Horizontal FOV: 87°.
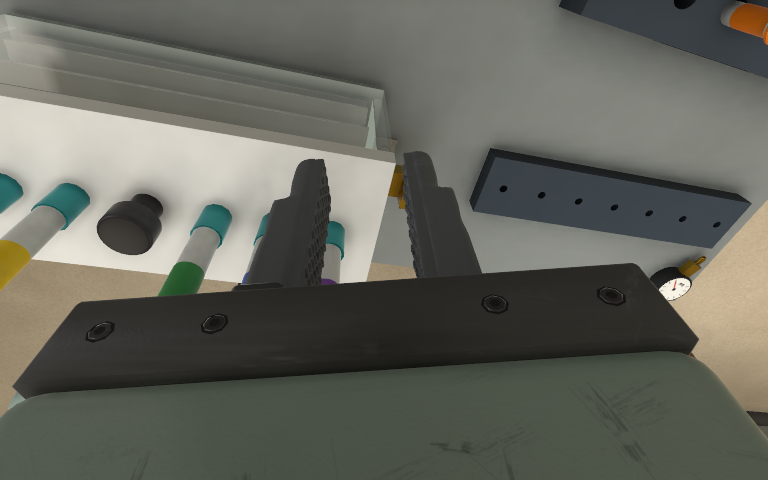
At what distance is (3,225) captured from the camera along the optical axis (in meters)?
0.244

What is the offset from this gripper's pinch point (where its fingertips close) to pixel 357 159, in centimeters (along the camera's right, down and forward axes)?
(-0.8, -2.1, 6.7)

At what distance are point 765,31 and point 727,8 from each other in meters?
0.042

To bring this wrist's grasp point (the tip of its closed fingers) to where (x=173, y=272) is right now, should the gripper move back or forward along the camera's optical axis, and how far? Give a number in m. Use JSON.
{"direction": "forward", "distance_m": 0.033}

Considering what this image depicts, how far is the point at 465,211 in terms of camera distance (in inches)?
16.68

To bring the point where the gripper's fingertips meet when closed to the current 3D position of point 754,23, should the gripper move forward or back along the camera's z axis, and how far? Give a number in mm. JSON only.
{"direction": "forward", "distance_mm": 99}

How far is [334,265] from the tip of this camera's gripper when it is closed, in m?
0.076

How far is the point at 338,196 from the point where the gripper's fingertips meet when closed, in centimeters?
8.3

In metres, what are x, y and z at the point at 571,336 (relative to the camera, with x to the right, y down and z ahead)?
(0.030, 0.016, 0.066)

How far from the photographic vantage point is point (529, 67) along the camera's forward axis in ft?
1.107

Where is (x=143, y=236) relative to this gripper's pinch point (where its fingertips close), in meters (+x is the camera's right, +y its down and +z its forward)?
(-0.122, 0.023, 0.056)

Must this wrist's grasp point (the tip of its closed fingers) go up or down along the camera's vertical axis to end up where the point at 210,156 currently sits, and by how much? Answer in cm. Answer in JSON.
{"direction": "up", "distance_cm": 2.1}

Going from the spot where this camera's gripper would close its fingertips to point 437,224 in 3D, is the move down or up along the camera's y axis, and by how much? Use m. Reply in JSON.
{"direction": "down", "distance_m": 0.021}

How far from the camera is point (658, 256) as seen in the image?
0.476 meters

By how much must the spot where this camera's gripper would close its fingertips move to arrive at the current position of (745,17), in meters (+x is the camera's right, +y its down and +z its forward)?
(0.247, -0.122, 0.105)

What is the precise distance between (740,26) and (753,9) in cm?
1.1

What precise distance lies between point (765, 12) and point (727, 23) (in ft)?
0.086

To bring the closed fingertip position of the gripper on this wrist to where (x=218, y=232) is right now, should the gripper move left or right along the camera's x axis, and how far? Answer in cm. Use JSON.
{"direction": "left", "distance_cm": 8.6}

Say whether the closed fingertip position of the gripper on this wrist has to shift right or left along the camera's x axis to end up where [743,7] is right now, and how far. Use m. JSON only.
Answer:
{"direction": "right", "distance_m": 0.249}

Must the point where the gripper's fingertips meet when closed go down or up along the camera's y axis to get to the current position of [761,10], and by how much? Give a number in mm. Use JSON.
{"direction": "up", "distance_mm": 123}
